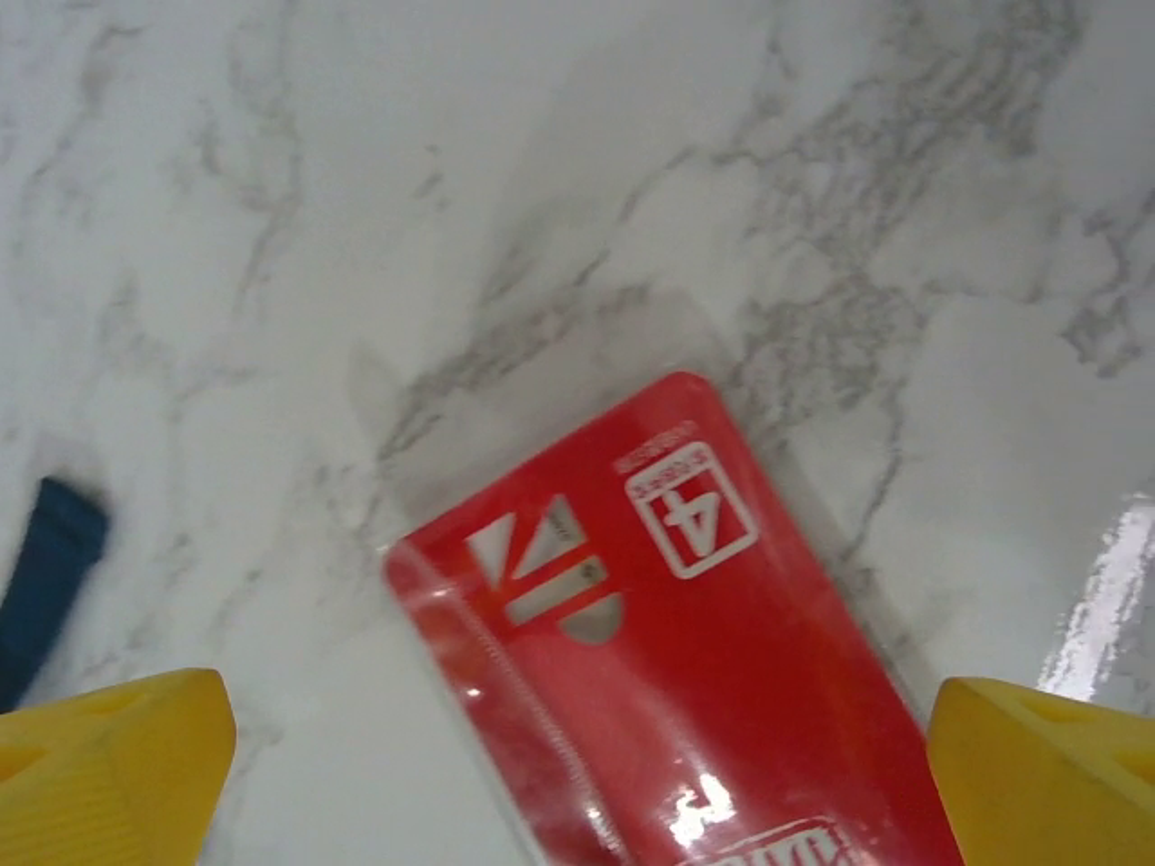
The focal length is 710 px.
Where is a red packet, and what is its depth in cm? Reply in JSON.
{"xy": [663, 675], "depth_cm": 13.8}
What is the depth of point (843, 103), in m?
0.134
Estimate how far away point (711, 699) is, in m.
0.135
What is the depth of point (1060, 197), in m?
0.124
